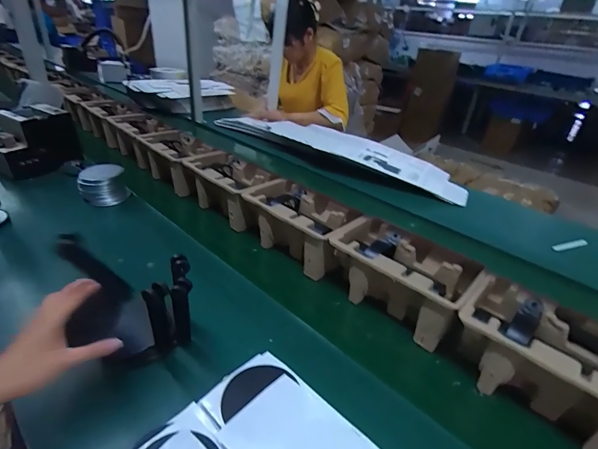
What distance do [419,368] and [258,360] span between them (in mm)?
249

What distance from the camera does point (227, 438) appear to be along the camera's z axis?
0.364m

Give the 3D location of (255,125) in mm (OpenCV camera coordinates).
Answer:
(-177, -405, 1402)

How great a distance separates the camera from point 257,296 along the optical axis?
579mm

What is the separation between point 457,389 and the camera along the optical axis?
19.39 inches

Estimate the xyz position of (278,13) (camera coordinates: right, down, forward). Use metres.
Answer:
(-0.081, -0.818, 1.330)

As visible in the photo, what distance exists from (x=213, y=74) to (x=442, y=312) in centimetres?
257.2

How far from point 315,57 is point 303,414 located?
1.490 metres

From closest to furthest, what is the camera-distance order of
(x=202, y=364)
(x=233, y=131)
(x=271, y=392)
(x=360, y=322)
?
(x=271, y=392) < (x=202, y=364) < (x=360, y=322) < (x=233, y=131)

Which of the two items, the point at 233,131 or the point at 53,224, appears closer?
the point at 53,224

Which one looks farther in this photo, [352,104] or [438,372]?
[352,104]

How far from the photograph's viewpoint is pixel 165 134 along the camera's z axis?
99.6 cm

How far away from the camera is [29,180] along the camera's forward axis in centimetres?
91.2

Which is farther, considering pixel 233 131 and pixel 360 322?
pixel 233 131

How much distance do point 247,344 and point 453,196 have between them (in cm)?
81.1

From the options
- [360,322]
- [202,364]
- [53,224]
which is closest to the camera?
[202,364]

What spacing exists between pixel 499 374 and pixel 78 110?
1.370m

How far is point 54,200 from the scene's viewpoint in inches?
31.27

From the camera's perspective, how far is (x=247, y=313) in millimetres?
544

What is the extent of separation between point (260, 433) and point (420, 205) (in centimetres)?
81.1

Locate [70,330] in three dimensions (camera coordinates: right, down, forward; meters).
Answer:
(-0.253, 0.117, 0.380)

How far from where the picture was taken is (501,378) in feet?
1.455

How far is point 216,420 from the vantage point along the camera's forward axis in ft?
1.247
